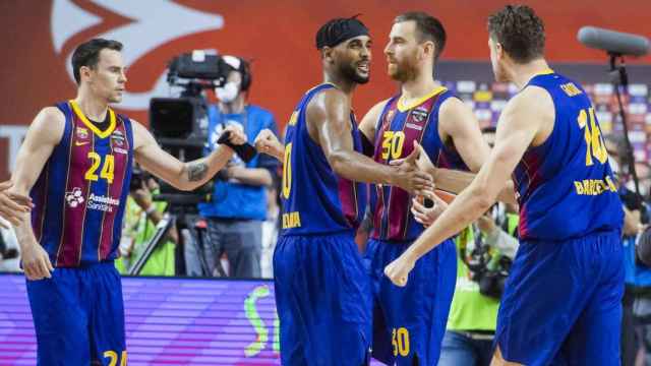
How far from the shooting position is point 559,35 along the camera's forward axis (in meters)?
23.3

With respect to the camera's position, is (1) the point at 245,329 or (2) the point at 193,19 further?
(2) the point at 193,19

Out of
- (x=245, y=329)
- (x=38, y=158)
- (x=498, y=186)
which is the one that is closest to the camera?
(x=498, y=186)

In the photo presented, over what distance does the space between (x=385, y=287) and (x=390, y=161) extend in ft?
2.26

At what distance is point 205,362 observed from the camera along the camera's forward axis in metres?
14.7

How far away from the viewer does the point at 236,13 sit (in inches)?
936

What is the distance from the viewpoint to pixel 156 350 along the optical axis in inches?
585

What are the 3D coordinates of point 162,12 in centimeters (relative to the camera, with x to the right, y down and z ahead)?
(-169, -177, 2383)

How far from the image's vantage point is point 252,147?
43.7 feet

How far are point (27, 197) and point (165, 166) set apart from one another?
6.26 ft

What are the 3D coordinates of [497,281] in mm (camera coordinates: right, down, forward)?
(1095, 623, 14594)

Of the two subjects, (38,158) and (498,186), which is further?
(38,158)

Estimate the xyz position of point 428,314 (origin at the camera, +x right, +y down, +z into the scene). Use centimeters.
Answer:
(56, 71, 1245)

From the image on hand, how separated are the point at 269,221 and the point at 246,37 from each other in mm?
2571

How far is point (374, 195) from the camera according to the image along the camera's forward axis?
44.0 feet

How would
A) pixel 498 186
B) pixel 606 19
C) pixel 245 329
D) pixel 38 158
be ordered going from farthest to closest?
pixel 606 19
pixel 245 329
pixel 38 158
pixel 498 186

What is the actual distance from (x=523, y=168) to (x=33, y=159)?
117 inches

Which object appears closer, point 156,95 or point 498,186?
point 498,186

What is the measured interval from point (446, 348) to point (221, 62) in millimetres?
3972

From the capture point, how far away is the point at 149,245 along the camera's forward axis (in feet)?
55.4

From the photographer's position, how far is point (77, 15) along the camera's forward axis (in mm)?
24000

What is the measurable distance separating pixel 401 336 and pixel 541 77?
2354mm

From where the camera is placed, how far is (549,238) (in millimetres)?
10422
